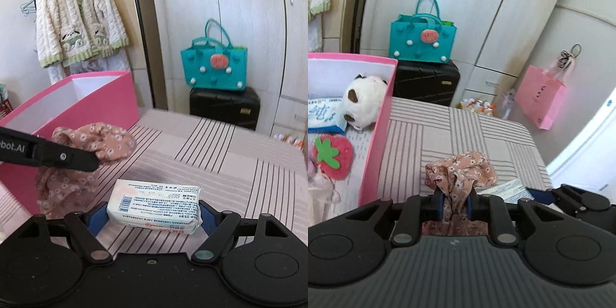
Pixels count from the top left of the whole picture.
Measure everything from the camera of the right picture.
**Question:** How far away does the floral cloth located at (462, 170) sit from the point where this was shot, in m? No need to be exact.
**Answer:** 0.14 m.

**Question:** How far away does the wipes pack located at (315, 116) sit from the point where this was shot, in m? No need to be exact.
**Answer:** 0.21 m.

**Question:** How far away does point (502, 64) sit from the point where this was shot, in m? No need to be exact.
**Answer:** 1.03 m.

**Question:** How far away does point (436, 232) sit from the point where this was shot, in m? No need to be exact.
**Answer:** 0.13 m.

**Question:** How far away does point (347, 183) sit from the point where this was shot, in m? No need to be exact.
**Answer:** 0.20 m.

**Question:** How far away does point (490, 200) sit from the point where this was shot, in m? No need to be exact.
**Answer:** 0.10 m.

